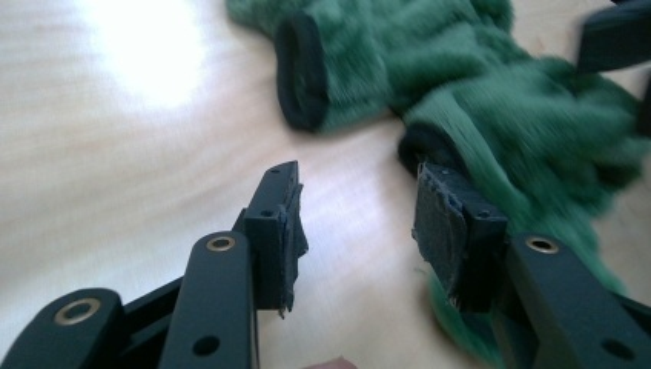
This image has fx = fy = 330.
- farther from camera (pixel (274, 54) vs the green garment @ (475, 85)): pixel (274, 54)
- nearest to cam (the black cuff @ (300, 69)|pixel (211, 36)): the black cuff @ (300, 69)
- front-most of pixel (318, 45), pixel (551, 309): pixel (551, 309)
